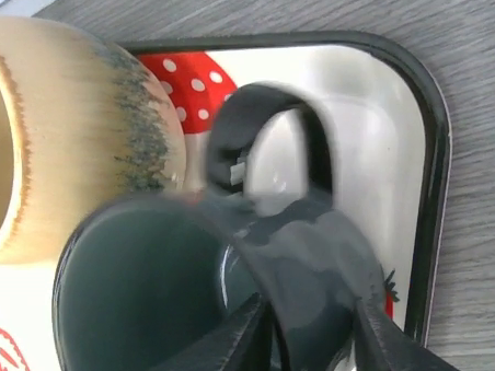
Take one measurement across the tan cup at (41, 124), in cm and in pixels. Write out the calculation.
Real span ≈ 9.0 cm
Endpoints: (41, 20), (41, 264)
Apparent span = 264 − 20 = 244 px
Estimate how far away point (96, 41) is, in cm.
18.5
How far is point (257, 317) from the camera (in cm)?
12.1
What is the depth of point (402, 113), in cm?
17.5
